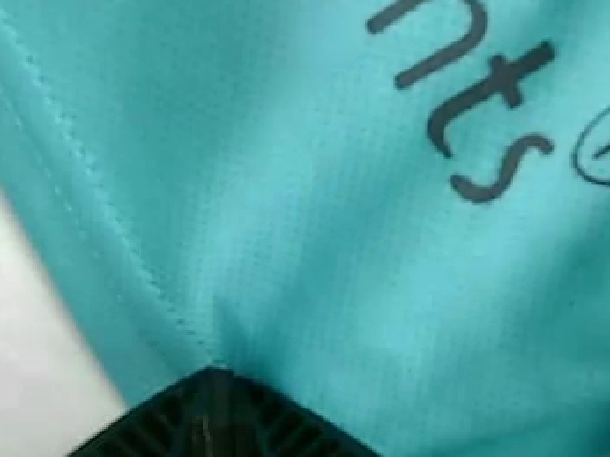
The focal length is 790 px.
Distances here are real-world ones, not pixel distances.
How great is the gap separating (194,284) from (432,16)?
51 mm

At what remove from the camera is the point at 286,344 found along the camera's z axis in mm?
123

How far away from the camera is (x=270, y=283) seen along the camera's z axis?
121 mm

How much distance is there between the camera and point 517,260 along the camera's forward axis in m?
0.12

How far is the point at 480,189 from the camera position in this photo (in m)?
0.11

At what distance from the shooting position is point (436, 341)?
0.399 ft

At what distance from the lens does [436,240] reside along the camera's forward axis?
0.12m

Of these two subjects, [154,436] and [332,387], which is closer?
[154,436]

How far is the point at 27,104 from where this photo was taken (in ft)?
0.38

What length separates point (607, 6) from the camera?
0.11 meters

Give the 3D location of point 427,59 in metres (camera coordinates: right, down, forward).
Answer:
(0.017, -0.023, 0.110)

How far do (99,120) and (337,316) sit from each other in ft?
0.15

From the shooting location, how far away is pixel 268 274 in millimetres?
121

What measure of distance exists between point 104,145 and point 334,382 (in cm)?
5.0

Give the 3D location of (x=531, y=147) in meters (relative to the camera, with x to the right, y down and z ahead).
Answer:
(0.031, -0.011, 0.111)

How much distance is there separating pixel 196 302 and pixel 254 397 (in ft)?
0.06

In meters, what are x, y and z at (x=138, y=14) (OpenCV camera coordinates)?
(-0.024, -0.031, 0.115)

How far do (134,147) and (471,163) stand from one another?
49 millimetres

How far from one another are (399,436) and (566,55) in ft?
0.20
